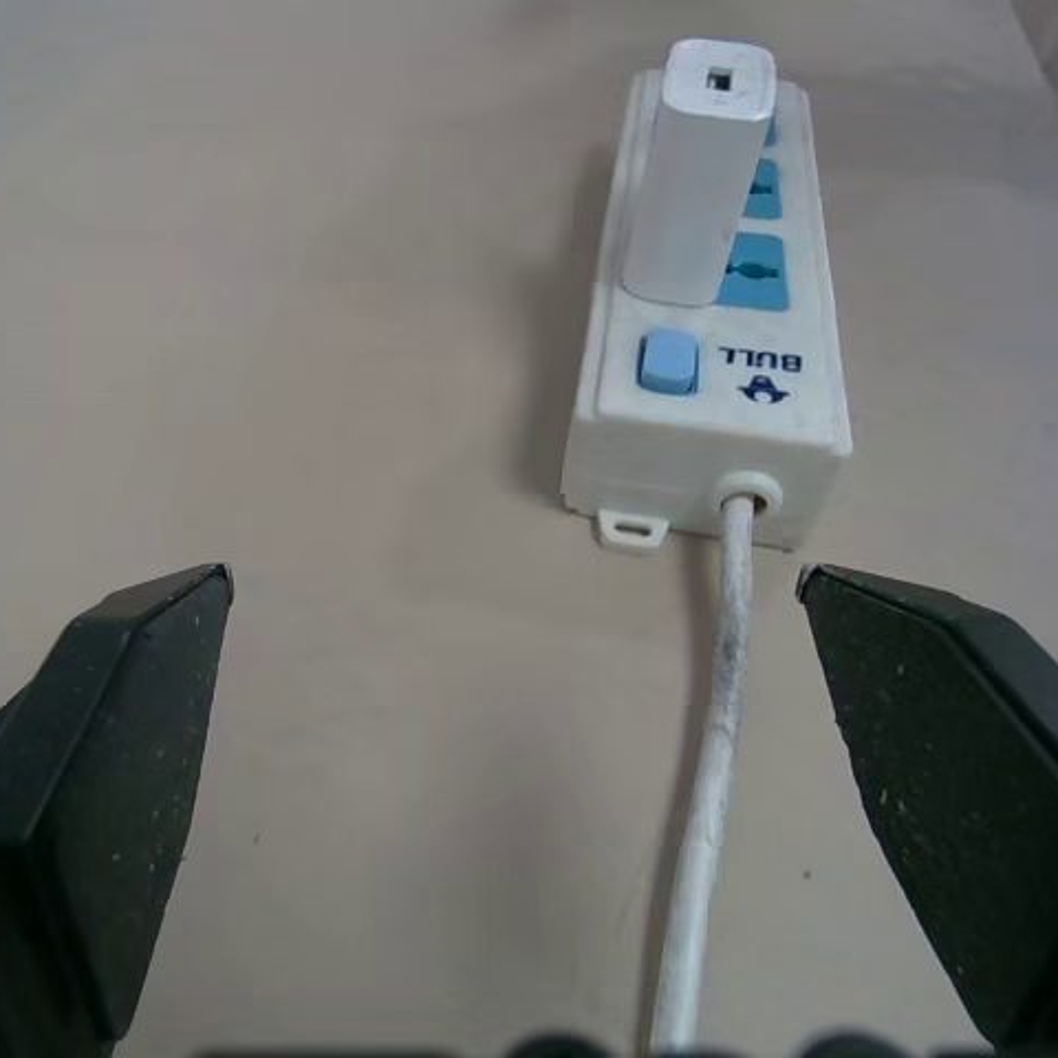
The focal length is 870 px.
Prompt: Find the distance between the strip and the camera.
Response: 180 mm.

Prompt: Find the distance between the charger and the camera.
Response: 164 mm.

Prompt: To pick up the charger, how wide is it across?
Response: 20 mm.

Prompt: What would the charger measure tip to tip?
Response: 51 mm.

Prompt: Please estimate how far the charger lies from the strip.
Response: 31 mm.

